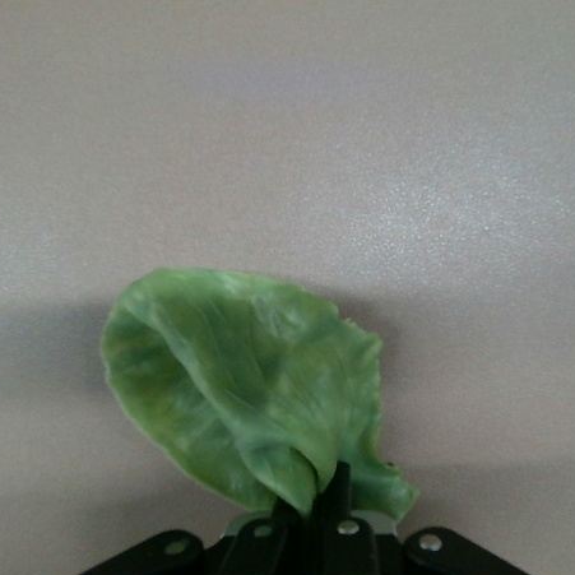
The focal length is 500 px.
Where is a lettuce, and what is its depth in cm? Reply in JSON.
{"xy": [237, 369], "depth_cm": 14.1}
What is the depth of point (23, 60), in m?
0.15
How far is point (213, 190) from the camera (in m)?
0.15
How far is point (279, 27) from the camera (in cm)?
14.8
